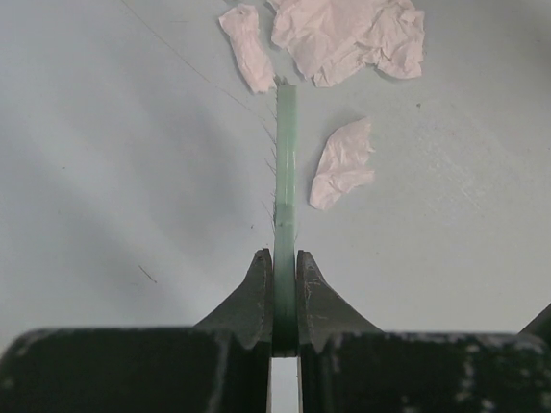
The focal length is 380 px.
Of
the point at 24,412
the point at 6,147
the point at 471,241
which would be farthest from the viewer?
the point at 6,147

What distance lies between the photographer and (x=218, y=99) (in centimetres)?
40.0

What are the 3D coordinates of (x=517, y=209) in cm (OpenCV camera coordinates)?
(25.6, 0.4, 38.3)

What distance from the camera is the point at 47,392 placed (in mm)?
41

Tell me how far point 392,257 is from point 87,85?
0.37 metres

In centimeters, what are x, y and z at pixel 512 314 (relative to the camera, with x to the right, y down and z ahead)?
(25.0, 11.4, 38.3)

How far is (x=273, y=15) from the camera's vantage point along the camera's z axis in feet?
1.30

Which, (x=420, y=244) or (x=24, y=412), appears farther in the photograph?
(x=420, y=244)

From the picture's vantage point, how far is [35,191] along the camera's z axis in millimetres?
410

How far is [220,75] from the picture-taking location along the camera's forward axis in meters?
0.40

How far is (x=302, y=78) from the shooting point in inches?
15.56

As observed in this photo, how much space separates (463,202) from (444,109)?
0.10m

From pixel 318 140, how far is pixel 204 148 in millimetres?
121

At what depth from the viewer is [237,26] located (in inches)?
15.54

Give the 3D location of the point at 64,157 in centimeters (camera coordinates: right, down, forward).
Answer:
(-22.5, -5.3, 40.8)

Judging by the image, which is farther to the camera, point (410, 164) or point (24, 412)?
point (410, 164)

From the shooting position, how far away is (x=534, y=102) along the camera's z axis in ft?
1.25

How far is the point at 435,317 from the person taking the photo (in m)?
0.39

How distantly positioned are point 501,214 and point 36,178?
496 mm

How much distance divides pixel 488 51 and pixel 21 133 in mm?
504

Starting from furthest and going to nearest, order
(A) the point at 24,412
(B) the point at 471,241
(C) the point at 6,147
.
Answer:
(C) the point at 6,147
(B) the point at 471,241
(A) the point at 24,412

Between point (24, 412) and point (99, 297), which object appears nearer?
point (24, 412)
